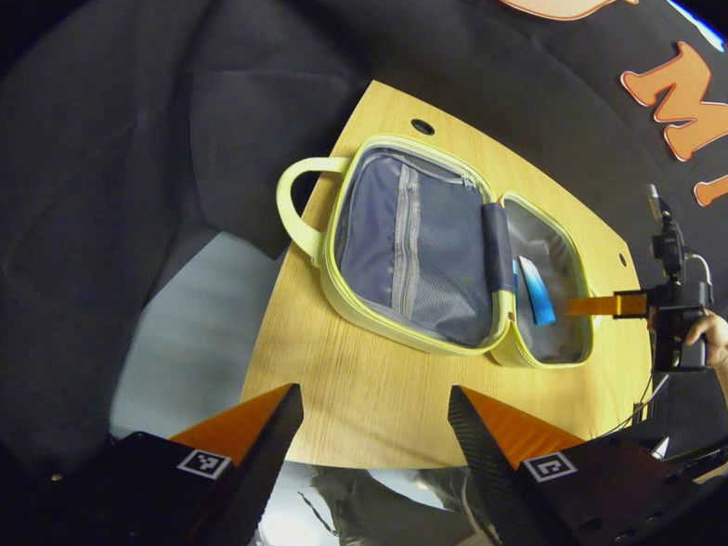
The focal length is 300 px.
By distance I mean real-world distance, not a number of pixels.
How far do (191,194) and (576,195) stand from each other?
4.065ft

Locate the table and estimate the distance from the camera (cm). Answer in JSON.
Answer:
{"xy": [360, 392], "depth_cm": 29.7}

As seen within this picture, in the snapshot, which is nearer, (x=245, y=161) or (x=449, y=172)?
(x=449, y=172)

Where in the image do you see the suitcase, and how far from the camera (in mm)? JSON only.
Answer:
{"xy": [342, 294], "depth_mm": 272}

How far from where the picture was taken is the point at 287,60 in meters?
0.502

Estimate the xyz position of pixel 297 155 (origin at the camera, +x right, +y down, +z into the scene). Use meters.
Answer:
(-0.194, -0.382, 0.780)

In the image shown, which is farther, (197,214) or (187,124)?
(197,214)

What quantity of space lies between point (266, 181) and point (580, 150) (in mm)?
919

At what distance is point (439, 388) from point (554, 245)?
1.409ft

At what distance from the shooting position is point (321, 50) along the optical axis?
498mm

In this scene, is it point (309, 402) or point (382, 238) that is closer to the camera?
point (309, 402)

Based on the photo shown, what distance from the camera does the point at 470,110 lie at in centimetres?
61.0

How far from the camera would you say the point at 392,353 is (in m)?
0.329

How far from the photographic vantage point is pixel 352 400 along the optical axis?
29.0cm

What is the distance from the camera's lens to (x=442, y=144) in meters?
0.596

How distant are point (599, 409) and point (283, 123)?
1122 mm

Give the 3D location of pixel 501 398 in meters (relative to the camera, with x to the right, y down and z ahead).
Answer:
(0.199, 0.211, 0.366)

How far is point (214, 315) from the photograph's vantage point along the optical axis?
97.8 centimetres

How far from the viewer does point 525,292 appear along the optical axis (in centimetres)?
44.7
